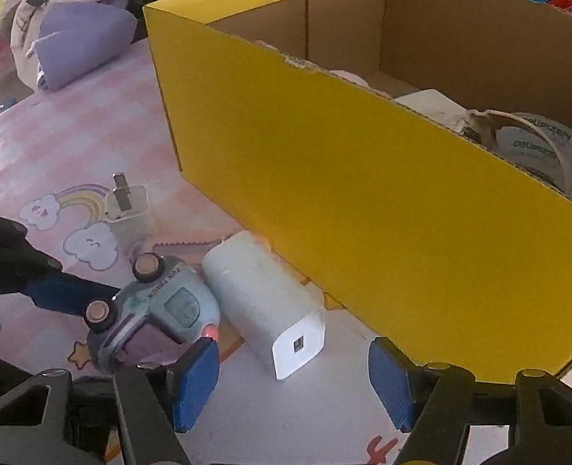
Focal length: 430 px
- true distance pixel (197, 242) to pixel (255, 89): 0.093 meters
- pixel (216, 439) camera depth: 0.168 meters
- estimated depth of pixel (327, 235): 0.181 meters
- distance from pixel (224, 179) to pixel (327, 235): 0.078 meters
